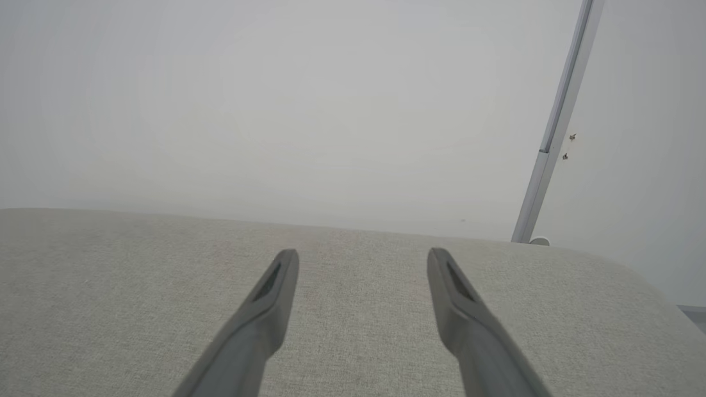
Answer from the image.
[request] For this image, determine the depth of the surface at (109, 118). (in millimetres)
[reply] 588
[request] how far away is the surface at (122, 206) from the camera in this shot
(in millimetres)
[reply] 664
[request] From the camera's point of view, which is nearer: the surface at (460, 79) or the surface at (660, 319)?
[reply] surface at (660, 319)
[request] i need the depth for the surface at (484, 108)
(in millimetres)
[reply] 560
